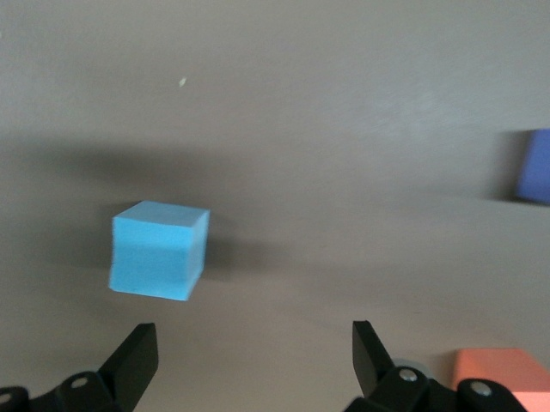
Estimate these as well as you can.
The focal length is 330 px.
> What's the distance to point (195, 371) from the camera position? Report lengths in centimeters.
about 33.7 cm
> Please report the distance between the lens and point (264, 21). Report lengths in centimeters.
about 26.9 cm
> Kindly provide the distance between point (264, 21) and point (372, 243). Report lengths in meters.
about 0.214 m
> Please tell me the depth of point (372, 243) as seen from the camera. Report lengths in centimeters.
about 31.0 cm
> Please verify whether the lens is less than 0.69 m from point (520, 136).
yes
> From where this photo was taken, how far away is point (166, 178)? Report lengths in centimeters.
about 29.4 cm
